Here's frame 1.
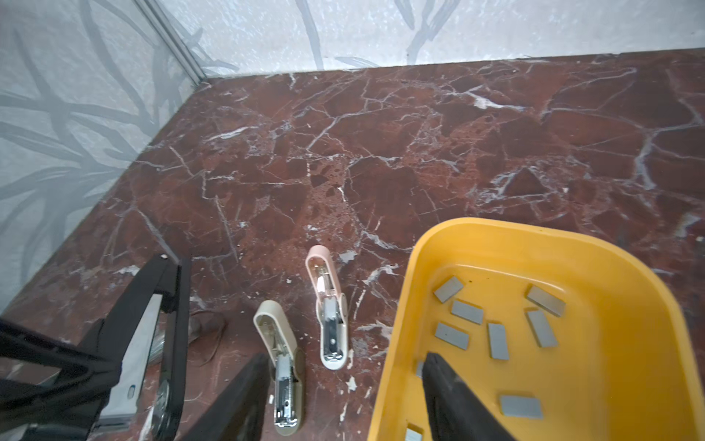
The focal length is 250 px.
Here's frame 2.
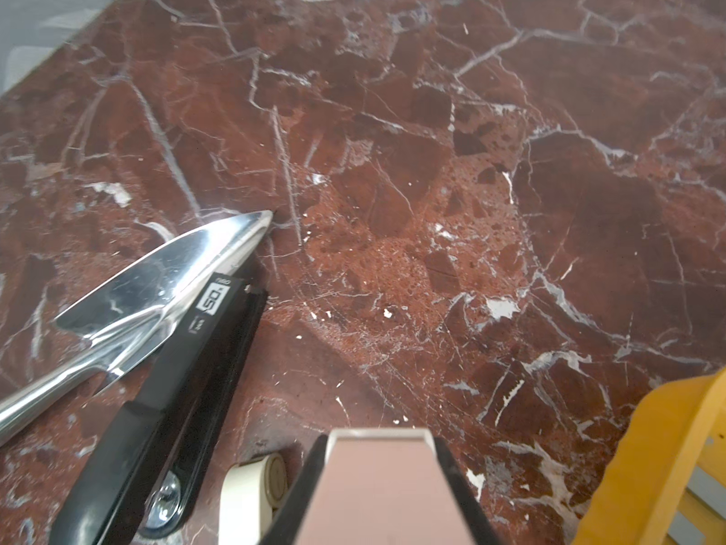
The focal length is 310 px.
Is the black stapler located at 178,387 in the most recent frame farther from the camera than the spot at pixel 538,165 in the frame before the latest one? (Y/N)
N

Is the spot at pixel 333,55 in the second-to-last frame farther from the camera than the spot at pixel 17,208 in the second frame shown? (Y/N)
Y

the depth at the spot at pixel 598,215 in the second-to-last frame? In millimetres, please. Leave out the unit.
254

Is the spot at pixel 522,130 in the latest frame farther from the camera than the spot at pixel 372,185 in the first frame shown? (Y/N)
N

